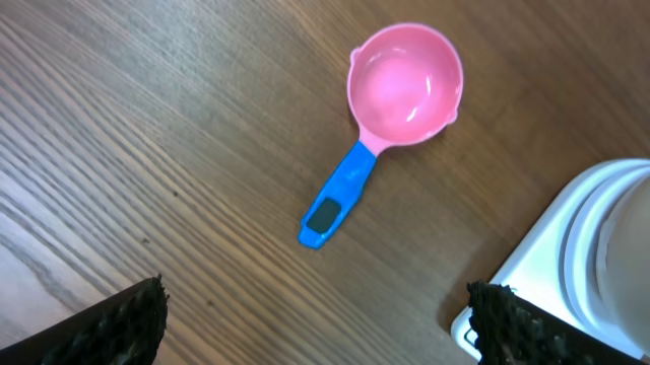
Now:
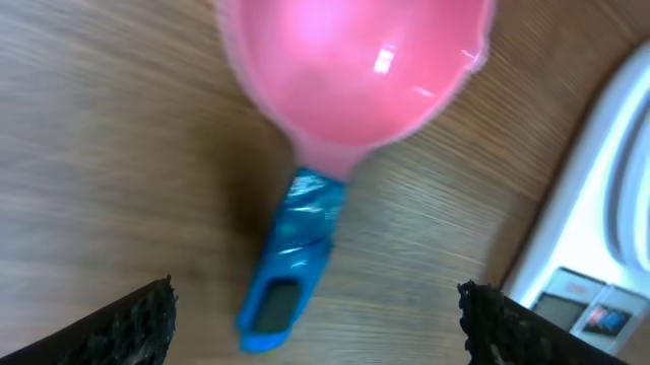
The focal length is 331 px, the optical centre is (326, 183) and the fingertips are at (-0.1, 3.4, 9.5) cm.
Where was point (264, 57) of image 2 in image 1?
[360, 97]
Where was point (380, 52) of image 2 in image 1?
[414, 113]
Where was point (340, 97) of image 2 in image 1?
[388, 126]
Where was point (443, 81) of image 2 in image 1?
[437, 128]
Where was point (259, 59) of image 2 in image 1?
[356, 96]
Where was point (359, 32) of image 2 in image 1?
[405, 100]
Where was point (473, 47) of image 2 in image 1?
[452, 114]
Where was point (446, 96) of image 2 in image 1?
[436, 135]
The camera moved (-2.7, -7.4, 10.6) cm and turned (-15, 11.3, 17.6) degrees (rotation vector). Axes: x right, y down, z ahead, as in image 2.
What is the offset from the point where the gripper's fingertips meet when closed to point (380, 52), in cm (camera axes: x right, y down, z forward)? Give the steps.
In image 1: (414, 113)
Lens distortion: small
Corrected for the turn = (414, 113) rotated by (15, -11.3, -17.6) degrees = (312, 3)
Parallax in x = 312 - 380 = -68 px
Pixels from centre = 312 - 326 = -14 px
Depth = (focal length * move right - pixels from centre * move ahead) / parallax = (331 * (-2.7) - (-14) * 10.6) / (-68) = (-893.7 - (-148.4)) / (-68) = -745.3 / (-68) = 11.0 cm
Right of the camera = (x - centre x) * depth / focal length = (380 - 326) * 11.0 / 331 = 1.8 cm
Down from the camera = (y - centre y) * depth / focal length = (52 - 183) * 11.0 / 331 = -4.4 cm
From the fingertips = (right, down, depth) - fingertips = (1.8, -4.4, 11.0) - (-0.1, 3.4, 9.5) = (1.9, -7.8, 1.5) cm
Is that point where the fingertips would close? no
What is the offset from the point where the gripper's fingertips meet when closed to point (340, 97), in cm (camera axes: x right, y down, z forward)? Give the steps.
In image 1: (388, 126)
Lens distortion: small
Corrected for the turn = (388, 126) rotated by (15, -11.3, -17.6) degrees = (290, 25)
Parallax in y = 25 - 97 = -72 px
Pixels from centre = 25 - 183 = -158 px
Depth = (focal length * move down - pixels from centre * move ahead) / parallax = (331 * (-7.4) - (-158) * 10.6) / (-72) = (-2449.4 - (-1674.8)) / (-72) = -774.6 / (-72) = 10.8 cm
Right of the camera = (x - centre x) * depth / focal length = (340 - 326) * 10.8 / 331 = 0.5 cm
Down from the camera = (y - centre y) * depth / focal length = (97 - 183) * 10.8 / 331 = -2.8 cm
From the fingertips = (right, down, depth) - fingertips = (0.5, -2.8, 10.8) - (-0.1, 3.4, 9.5) = (0.6, -6.2, 1.3) cm
Is that point where the fingertips would close? no
